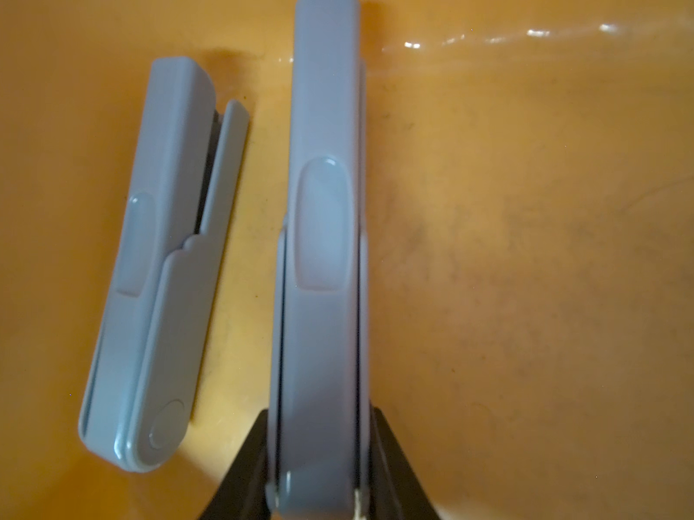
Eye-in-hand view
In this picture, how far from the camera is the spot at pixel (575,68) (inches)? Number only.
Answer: 4.5
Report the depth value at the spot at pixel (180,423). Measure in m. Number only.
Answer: 0.115
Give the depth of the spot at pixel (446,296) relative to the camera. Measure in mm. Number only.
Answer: 113
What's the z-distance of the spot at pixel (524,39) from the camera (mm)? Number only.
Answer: 117
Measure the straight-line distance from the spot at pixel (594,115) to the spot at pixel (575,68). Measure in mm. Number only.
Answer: 18
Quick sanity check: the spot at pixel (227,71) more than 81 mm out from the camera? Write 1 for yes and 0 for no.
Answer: 1
